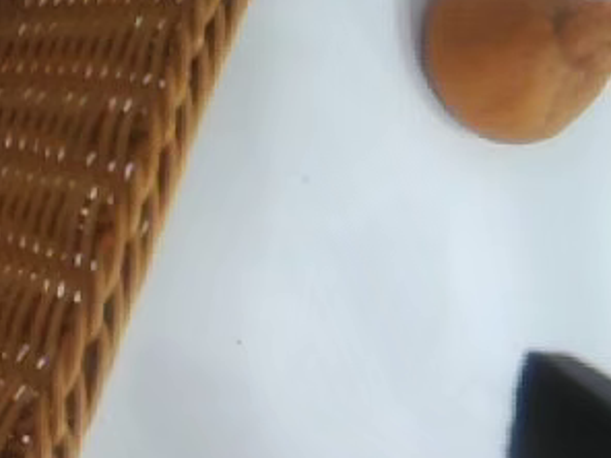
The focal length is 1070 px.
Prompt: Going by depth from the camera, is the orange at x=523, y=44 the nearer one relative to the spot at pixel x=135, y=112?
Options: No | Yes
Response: No

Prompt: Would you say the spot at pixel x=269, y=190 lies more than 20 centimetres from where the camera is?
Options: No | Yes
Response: Yes

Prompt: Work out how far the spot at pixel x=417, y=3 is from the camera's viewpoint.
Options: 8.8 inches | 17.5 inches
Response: 17.5 inches

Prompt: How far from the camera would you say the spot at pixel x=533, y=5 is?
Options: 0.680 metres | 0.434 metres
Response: 0.434 metres

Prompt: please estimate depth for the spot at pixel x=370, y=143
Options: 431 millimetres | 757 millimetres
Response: 431 millimetres

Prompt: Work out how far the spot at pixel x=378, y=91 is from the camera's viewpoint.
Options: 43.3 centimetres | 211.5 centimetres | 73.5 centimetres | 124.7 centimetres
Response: 43.3 centimetres

